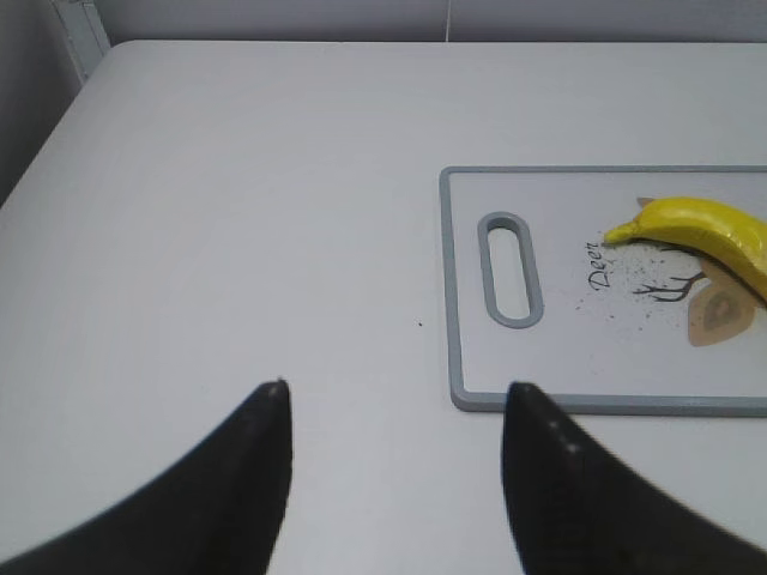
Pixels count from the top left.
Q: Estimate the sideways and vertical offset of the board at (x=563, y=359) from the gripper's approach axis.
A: It's 0.112 m right and 0.118 m down in the gripper's frame.
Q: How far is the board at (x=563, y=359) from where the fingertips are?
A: That's about 0.290 m.
